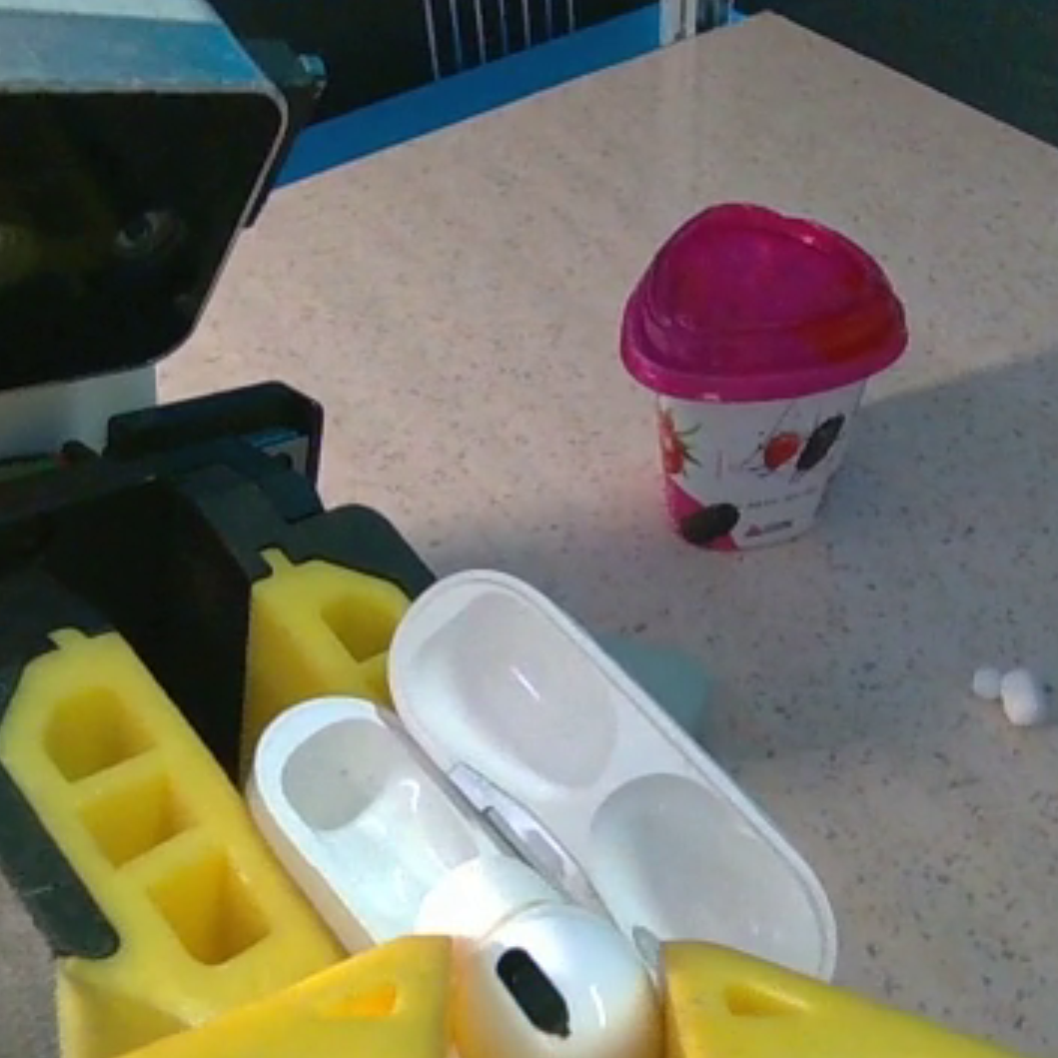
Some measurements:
[request] Planning a pinch grasp on the magenta cup @ [762, 322]: how wide is it? Report lengths in cm. Just the number.
[reply] 9.4
